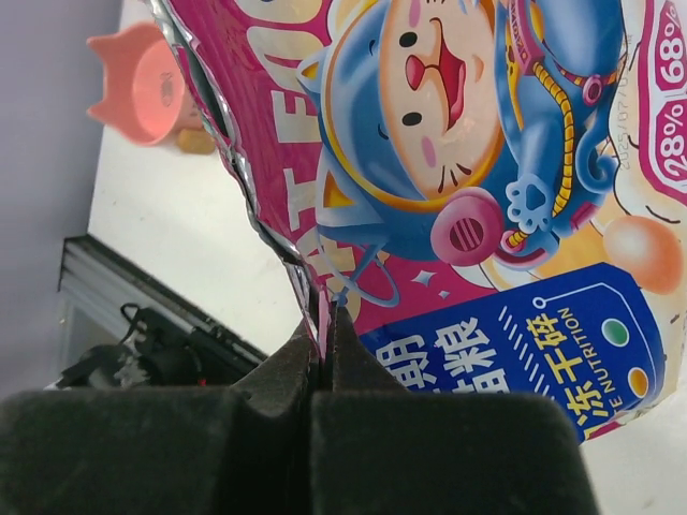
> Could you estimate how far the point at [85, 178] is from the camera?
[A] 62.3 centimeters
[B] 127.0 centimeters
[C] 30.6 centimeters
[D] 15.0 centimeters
[A]
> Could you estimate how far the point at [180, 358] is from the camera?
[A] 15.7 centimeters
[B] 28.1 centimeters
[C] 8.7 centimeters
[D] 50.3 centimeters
[D]
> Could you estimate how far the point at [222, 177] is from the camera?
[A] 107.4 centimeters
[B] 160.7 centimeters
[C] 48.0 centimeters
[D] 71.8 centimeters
[C]
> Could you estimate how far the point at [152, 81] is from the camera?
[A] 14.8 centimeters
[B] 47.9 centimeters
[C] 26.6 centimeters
[B]
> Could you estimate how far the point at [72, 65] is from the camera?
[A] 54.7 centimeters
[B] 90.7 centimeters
[A]
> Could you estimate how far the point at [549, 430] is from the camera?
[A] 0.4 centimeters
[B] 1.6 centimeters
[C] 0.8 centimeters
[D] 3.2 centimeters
[D]
